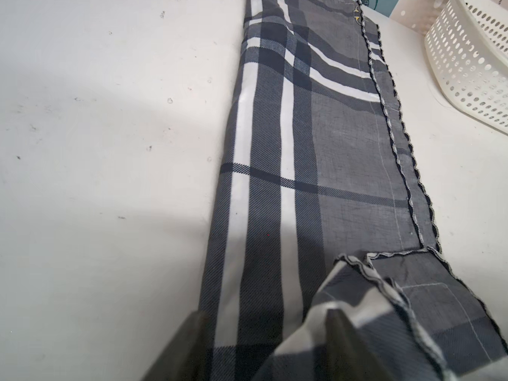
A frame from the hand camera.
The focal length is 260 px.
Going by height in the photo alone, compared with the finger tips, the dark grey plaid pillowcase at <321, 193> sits higher.
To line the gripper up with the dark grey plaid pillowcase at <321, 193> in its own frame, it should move 1.7 inches to the right and 0.8 inches down.
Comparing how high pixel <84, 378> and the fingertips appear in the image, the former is lower.
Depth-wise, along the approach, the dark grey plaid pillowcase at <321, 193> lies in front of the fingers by 4.8 inches.
